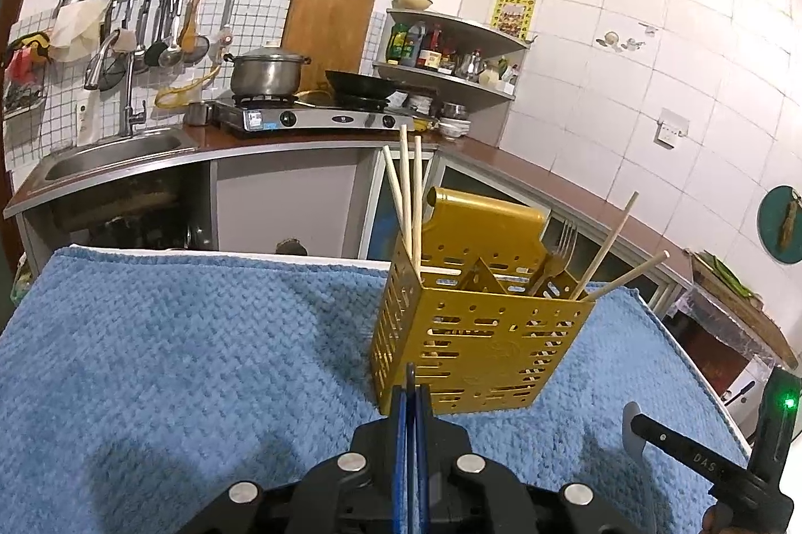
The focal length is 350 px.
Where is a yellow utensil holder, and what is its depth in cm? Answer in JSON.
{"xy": [486, 344], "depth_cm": 24.6}
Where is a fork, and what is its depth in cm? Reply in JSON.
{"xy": [557, 261], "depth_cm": 29.3}
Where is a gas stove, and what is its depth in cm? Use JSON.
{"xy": [252, 117], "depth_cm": 80.4}
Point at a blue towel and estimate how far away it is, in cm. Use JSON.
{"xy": [140, 384], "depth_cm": 22.4}
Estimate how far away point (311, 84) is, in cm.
127.8
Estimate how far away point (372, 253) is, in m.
1.466
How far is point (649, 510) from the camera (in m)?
0.238
